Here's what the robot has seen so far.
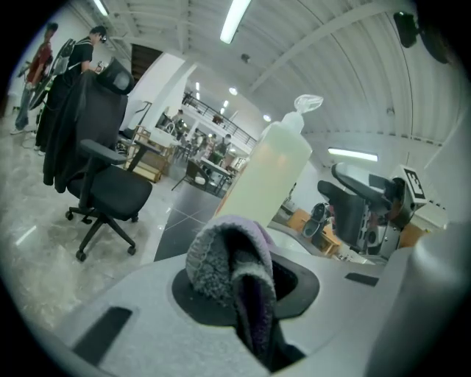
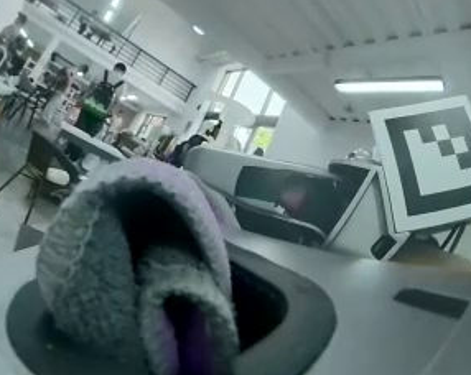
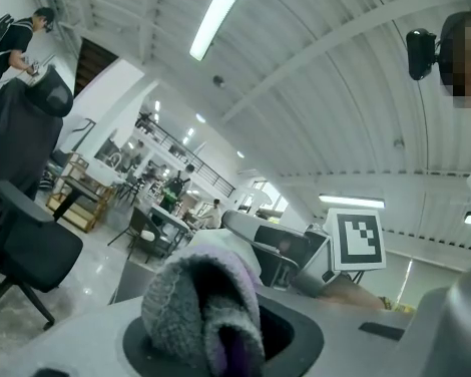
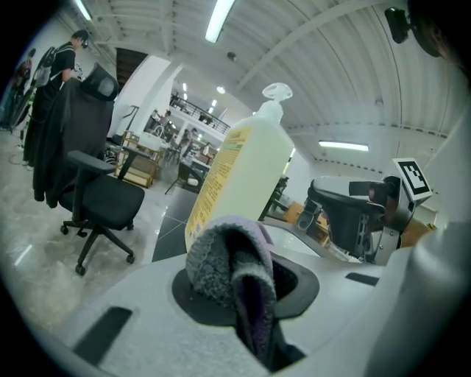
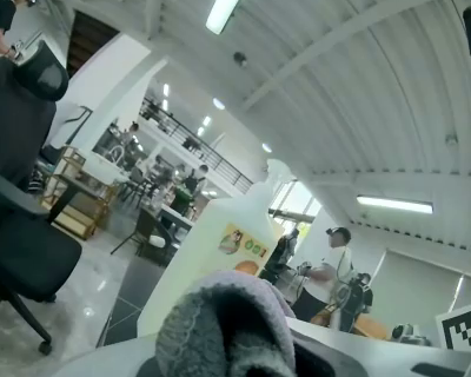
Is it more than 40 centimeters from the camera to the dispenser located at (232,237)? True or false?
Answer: false
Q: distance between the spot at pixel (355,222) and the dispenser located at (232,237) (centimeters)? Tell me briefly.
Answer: ~508 centimeters
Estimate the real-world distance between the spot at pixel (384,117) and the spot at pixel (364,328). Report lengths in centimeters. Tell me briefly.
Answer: Somewhere around 318 centimeters.
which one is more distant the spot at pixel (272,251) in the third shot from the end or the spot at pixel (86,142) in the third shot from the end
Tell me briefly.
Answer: The spot at pixel (86,142) in the third shot from the end is more distant.
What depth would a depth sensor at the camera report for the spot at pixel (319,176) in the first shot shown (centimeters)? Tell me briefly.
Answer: It's roughly 399 centimeters from the lens.
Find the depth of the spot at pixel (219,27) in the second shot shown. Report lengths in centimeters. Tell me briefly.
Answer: About 281 centimeters from the camera.
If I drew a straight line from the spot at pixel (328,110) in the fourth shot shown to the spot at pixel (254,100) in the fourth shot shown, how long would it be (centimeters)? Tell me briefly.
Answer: It's about 180 centimeters.
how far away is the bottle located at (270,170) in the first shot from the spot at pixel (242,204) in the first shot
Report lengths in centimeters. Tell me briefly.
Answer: Close to 7 centimeters.
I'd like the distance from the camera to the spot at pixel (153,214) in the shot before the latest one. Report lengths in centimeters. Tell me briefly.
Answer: Estimated at 125 centimeters.
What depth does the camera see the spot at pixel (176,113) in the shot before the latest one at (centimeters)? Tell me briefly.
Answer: 531 centimeters.
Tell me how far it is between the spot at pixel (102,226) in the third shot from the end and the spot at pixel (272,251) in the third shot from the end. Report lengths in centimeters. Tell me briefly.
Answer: Estimated: 272 centimeters.
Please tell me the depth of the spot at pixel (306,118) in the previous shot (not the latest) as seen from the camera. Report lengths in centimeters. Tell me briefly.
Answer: I'd estimate 226 centimeters.
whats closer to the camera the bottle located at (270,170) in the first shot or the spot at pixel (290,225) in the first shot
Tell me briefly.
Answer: The bottle located at (270,170) in the first shot is closer to the camera.
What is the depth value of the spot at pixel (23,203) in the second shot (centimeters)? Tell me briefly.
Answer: That's 172 centimeters.
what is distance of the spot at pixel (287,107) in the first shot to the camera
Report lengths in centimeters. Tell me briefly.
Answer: Looks like 231 centimeters.
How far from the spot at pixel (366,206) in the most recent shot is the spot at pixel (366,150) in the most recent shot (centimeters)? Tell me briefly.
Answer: approx 164 centimeters
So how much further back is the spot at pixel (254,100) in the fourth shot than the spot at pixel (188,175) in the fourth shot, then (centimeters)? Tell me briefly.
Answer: 71 centimeters behind.
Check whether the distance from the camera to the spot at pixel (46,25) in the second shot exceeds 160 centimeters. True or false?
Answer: true
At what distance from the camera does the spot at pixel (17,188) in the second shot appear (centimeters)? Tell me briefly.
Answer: Looks like 180 centimeters.
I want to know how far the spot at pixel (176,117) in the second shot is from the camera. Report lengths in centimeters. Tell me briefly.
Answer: 459 centimeters.
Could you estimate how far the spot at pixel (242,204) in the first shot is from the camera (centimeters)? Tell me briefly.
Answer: Depth: 17 centimeters.
